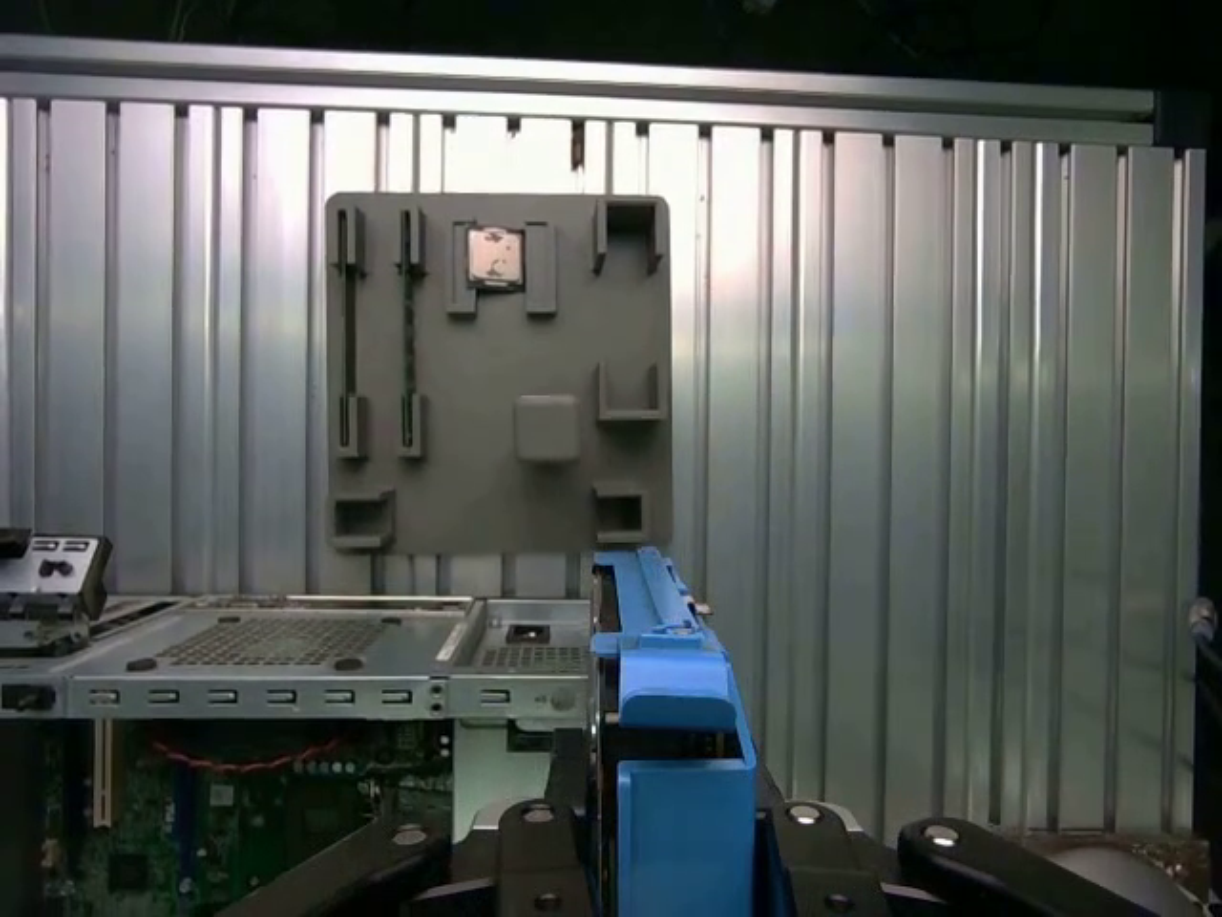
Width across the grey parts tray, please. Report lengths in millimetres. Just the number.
199
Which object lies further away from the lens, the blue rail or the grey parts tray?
grey parts tray
